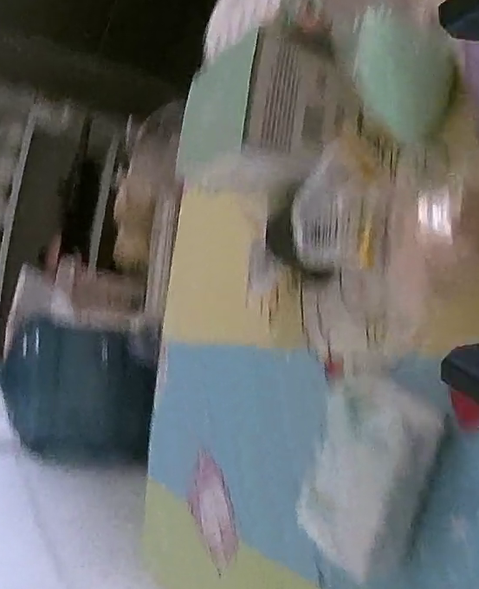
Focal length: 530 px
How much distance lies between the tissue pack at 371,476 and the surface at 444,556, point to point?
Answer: 4.8 centimeters
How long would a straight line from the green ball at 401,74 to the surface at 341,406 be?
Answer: 13.1 centimeters
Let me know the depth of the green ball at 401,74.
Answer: 18.4 centimeters
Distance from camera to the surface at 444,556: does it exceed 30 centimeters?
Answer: no
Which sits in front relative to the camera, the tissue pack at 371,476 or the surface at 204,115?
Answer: the tissue pack at 371,476
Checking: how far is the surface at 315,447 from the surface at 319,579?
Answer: 7.3 centimeters
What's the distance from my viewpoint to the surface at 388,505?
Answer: 18.0 centimeters
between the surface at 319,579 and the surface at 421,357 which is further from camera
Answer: the surface at 319,579
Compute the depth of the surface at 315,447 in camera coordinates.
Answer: 26.1 centimeters
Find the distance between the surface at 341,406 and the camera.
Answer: 20.2 centimeters
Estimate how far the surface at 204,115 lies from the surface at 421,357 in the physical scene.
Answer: 16.9 centimeters
